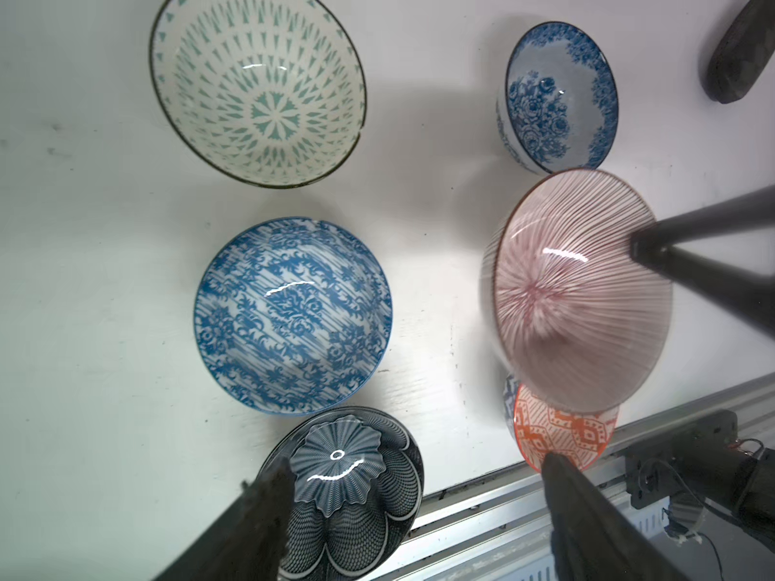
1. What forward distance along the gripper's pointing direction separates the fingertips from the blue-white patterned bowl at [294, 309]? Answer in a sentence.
Depth-wise, along the approach, the blue-white patterned bowl at [294, 309] lies in front of the fingers by 153mm.
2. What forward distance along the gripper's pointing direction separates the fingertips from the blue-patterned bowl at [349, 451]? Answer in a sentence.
Depth-wise, along the approach, the blue-patterned bowl at [349, 451] lies in front of the fingers by 117mm.
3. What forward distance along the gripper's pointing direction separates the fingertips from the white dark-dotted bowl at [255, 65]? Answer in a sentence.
Depth-wise, along the approach, the white dark-dotted bowl at [255, 65] lies in front of the fingers by 210mm.
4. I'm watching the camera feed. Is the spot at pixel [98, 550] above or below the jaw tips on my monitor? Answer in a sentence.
In the photo, the spot at pixel [98, 550] is below the jaw tips.
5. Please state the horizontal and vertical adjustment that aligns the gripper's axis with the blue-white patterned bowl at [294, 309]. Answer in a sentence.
The alignment correction needed for the blue-white patterned bowl at [294, 309] in the gripper's own frame is 98mm to the left and 39mm down.
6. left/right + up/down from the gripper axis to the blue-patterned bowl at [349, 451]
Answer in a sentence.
To center the blue-patterned bowl at [349, 451] on the tool axis, the gripper moves 59mm to the left and 142mm down.
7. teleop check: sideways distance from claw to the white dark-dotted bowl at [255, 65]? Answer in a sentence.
I need to move sideways to line up with the white dark-dotted bowl at [255, 65], and the move is 118mm to the left.
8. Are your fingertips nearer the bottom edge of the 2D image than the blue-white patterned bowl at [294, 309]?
Yes.
